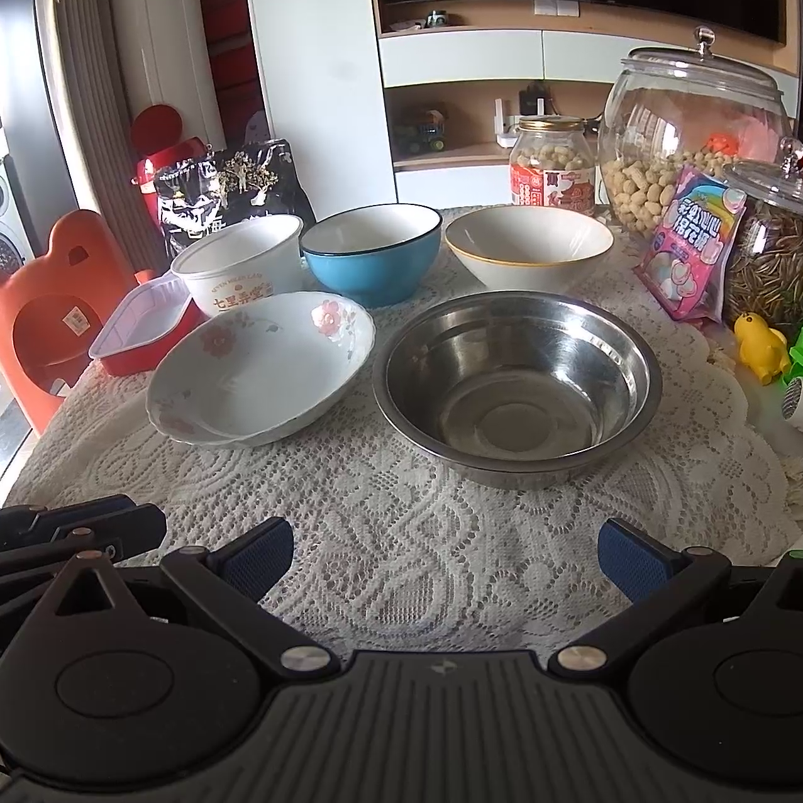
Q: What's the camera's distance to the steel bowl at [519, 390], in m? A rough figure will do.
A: Approx. 0.33m
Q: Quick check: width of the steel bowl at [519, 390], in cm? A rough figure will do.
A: Approx. 16cm
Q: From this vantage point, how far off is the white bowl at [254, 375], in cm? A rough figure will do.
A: Approx. 38cm
